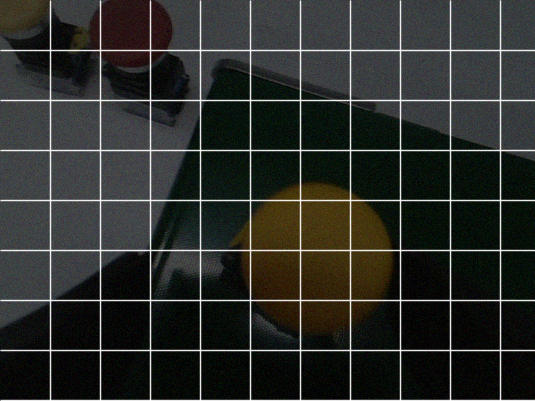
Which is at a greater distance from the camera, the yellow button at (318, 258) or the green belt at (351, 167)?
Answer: the green belt
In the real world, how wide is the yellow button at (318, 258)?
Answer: about 4.0 cm
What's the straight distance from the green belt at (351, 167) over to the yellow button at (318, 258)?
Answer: about 9.2 cm
